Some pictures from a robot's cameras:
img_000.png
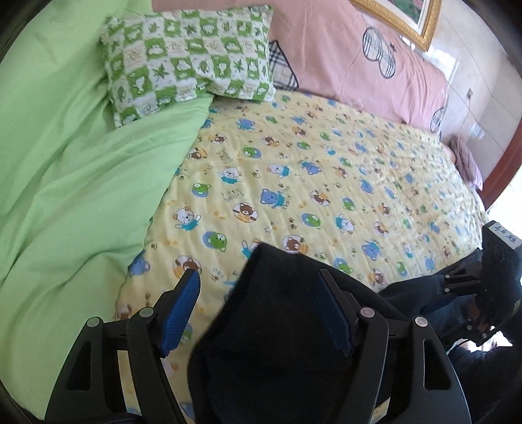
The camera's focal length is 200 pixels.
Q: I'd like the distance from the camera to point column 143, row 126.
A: 0.227 m
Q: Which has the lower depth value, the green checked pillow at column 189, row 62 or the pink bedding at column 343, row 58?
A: The green checked pillow
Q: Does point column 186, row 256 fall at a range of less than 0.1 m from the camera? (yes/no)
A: No
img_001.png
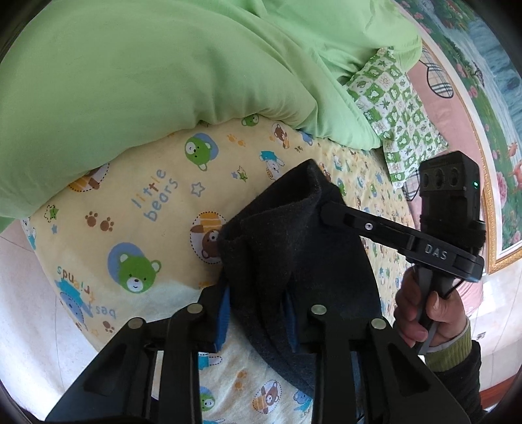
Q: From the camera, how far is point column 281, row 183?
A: 0.149 m
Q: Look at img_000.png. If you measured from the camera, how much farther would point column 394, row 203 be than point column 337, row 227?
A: 0.063 m
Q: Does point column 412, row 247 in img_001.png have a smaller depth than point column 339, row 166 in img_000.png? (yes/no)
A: Yes
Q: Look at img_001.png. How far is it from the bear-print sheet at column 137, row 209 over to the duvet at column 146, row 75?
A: 0.067 m
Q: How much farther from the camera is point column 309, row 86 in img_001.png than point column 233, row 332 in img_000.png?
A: 0.035 m
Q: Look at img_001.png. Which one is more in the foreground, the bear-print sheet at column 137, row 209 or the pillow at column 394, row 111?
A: The bear-print sheet
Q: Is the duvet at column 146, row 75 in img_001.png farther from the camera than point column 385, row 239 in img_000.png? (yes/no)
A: No
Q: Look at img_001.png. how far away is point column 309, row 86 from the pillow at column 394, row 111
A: 0.309 m
